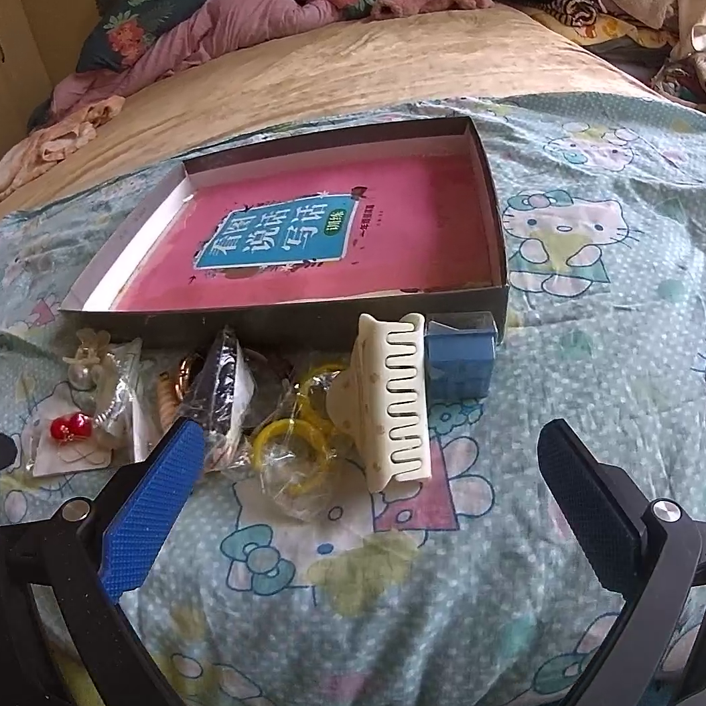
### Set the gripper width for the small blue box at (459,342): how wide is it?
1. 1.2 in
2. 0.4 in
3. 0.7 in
1. 1.2 in

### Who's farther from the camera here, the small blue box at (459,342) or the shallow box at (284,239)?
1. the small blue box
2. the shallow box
2. the shallow box

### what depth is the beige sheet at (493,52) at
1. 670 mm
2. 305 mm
1. 670 mm

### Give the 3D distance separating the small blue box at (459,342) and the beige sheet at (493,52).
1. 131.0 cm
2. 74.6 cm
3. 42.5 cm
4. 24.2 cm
2. 74.6 cm

